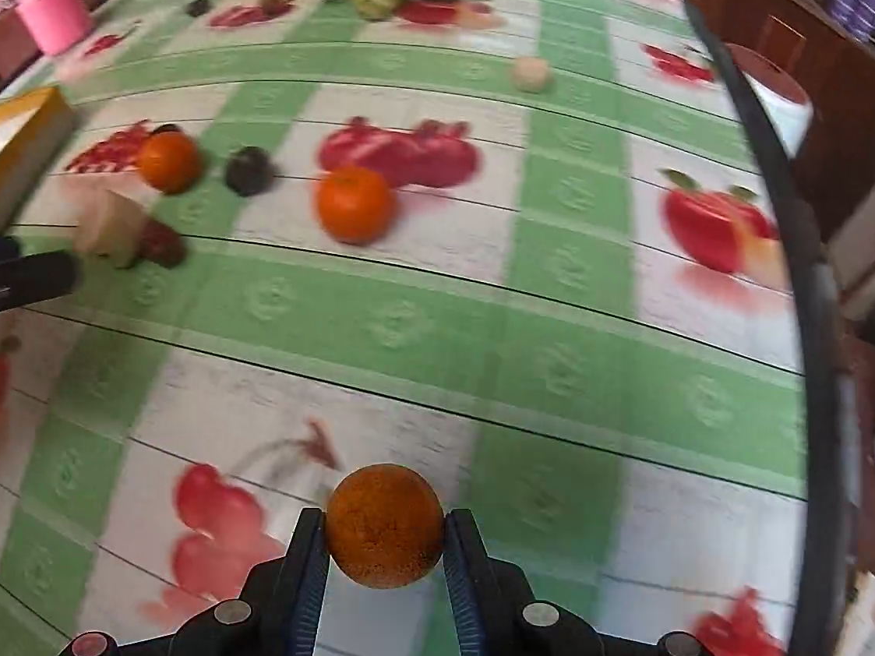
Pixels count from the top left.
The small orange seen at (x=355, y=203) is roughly 3 cm across.
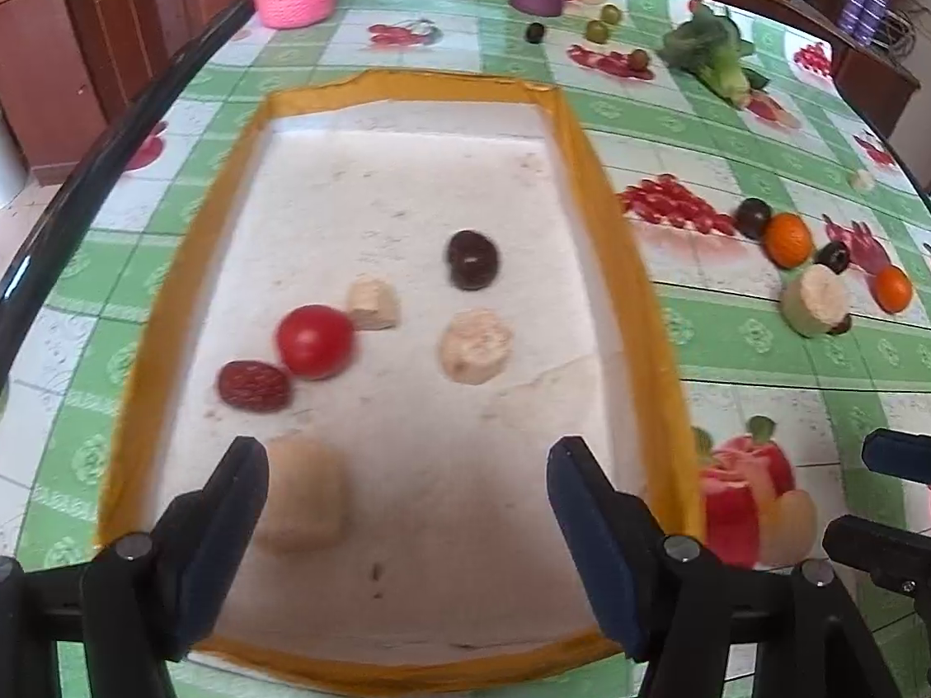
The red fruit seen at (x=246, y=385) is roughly 2 cm across.
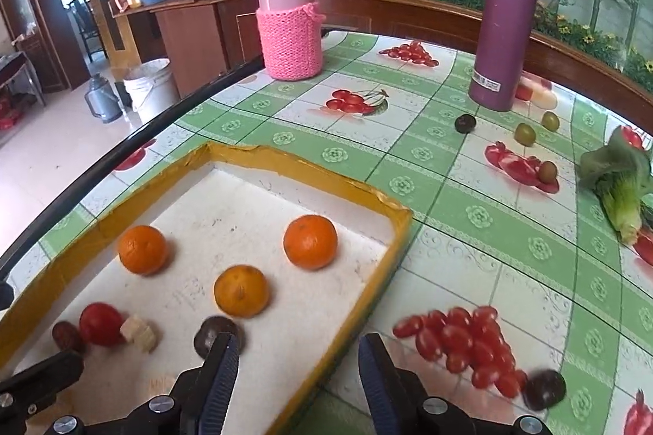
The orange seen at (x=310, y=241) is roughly 3 cm across.
